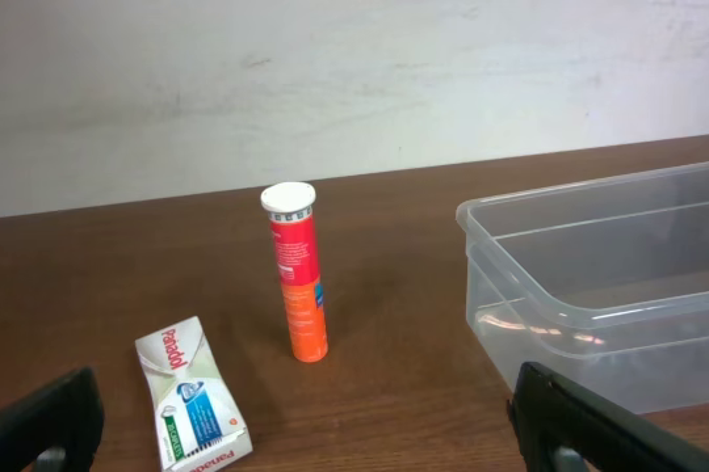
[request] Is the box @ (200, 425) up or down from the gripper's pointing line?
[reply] For pointing at the box @ (200, 425), the required vertical shift in the end effector's frame is down.
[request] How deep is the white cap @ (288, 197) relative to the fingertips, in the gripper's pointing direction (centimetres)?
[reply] 18.0 centimetres more.
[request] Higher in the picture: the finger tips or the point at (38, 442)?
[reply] The finger tips are higher in the picture.
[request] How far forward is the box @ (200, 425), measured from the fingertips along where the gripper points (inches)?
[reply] Around 4.1 inches to go.
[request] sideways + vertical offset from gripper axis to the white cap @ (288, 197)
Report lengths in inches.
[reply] It's 0.6 inches to the left and 0.9 inches down.
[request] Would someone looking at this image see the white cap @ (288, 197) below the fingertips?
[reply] No.
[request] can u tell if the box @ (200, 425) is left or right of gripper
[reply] My answer: left.
